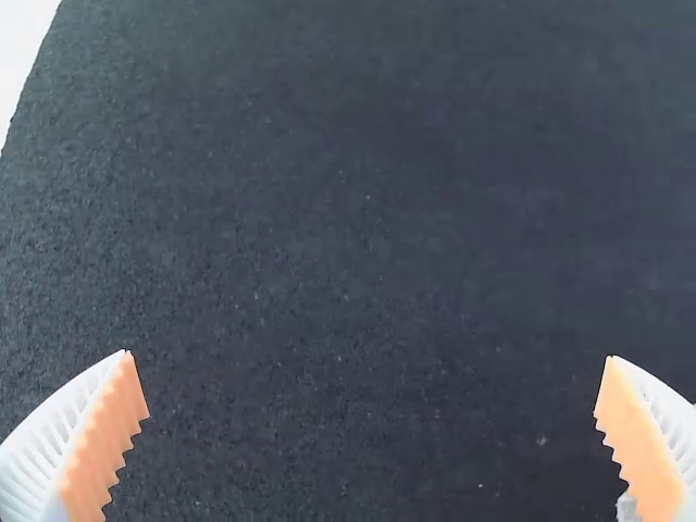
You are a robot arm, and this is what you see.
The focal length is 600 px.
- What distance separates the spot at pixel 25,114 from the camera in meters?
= 0.321
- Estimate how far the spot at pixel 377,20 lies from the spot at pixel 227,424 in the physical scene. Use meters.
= 0.291
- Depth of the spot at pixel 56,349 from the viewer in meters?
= 0.247
